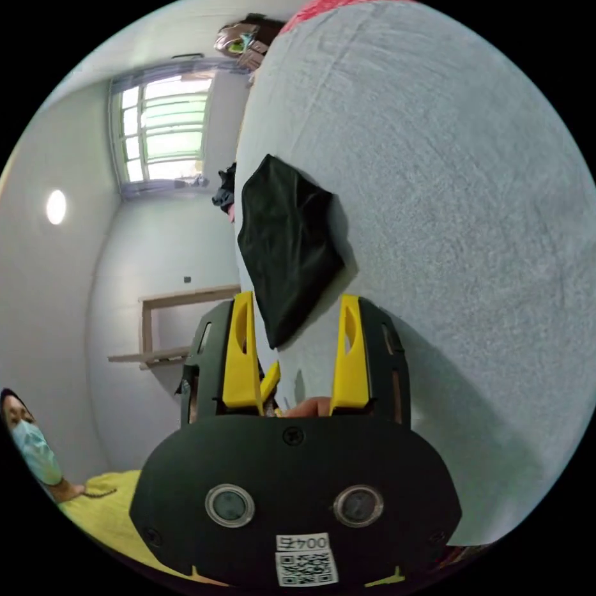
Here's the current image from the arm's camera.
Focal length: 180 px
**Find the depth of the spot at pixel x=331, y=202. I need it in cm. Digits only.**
22

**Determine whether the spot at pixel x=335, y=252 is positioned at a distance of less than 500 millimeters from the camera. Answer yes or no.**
Yes.

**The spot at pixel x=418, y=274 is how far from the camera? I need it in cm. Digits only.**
13

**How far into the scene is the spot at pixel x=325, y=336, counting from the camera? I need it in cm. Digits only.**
27

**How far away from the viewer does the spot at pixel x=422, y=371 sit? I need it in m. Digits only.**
0.13

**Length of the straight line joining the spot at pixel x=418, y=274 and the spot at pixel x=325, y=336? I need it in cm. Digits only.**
17

